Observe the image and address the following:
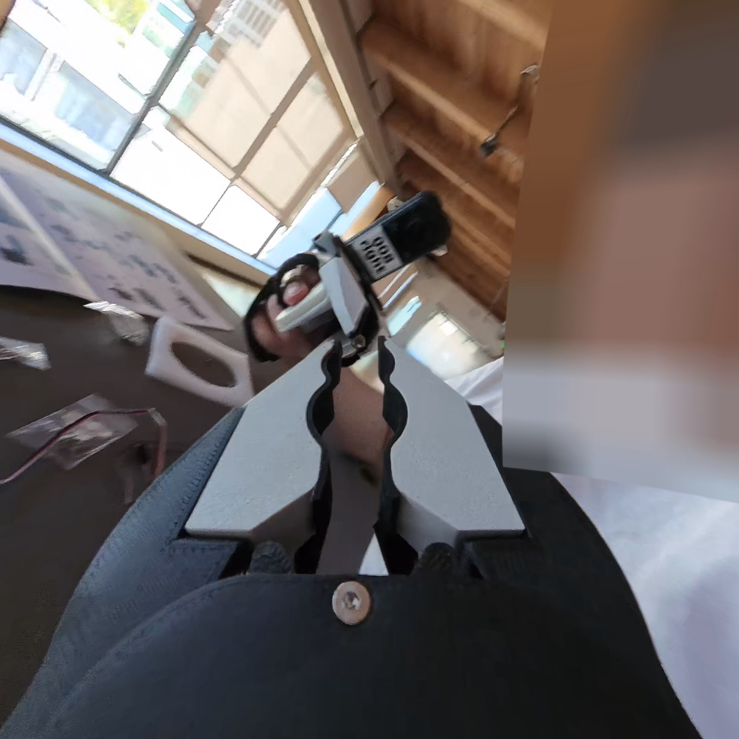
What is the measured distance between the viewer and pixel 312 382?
105 mm

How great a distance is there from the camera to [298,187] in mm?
4944

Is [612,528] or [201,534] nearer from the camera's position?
[201,534]

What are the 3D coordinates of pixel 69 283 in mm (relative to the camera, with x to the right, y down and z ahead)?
(-298, -84, 321)

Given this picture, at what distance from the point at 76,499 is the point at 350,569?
0.226 metres

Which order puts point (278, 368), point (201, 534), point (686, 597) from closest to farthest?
point (201, 534), point (686, 597), point (278, 368)

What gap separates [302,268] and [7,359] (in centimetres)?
21.6

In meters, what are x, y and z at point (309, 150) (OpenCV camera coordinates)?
(-0.838, -3.024, 4.595)

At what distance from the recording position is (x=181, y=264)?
62.3cm

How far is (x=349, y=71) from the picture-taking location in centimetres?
383.3

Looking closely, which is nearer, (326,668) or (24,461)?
(326,668)

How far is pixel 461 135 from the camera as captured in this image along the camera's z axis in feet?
13.926

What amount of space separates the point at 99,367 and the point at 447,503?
0.333 metres

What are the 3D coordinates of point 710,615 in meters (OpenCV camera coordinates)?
(0.171, 0.124, 0.169)

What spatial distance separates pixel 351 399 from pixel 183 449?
182 millimetres

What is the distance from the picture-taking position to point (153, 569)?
57mm

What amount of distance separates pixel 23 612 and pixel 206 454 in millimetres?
157

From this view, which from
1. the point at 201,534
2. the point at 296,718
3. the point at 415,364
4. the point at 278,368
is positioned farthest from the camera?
the point at 278,368

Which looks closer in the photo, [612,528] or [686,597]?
[686,597]

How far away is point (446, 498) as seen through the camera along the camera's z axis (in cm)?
6.9

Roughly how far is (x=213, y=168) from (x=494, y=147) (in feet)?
10.235

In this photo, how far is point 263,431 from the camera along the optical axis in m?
0.086

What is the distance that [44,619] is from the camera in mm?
145
